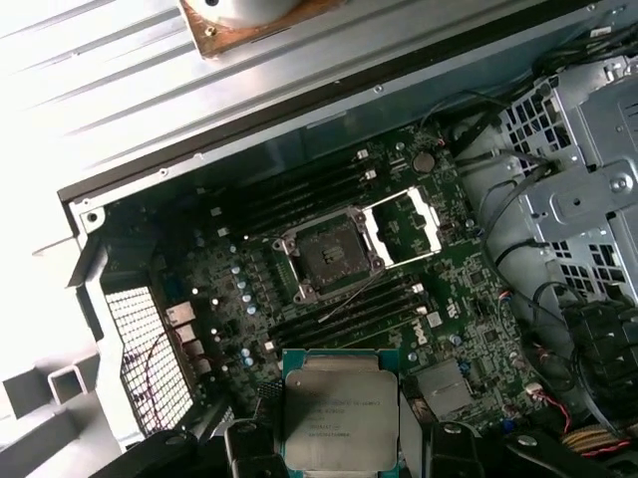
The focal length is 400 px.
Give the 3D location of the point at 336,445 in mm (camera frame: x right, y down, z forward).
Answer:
(7, 76, 148)

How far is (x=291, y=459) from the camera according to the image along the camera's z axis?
14.8 cm

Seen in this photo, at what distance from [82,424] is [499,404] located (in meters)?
0.418

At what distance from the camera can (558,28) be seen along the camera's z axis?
0.237 m

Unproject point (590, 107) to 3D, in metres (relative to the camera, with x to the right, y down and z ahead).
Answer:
(0.210, -0.104, 0.300)

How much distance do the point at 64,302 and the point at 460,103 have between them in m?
0.444

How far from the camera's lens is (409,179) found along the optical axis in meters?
0.384

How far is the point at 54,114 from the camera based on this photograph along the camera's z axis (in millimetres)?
407

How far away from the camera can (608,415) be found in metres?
0.320

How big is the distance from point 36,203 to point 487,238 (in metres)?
0.375

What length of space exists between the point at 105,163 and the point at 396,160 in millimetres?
296

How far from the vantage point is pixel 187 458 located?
99mm

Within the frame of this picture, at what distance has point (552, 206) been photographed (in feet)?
0.988

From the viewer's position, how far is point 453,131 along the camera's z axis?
0.400 m

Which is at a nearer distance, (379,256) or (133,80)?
(379,256)

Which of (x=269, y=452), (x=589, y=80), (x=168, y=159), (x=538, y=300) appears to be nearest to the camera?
(x=269, y=452)

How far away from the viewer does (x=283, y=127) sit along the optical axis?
235 millimetres

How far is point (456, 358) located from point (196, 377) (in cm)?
24.7

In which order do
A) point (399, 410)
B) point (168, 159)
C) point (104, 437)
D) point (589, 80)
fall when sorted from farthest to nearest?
point (104, 437) > point (589, 80) > point (168, 159) > point (399, 410)

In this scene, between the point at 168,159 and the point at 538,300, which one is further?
the point at 538,300

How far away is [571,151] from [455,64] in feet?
0.485

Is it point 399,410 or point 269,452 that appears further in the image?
point 399,410

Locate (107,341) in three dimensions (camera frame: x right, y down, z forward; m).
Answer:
(-0.133, 0.062, 0.248)
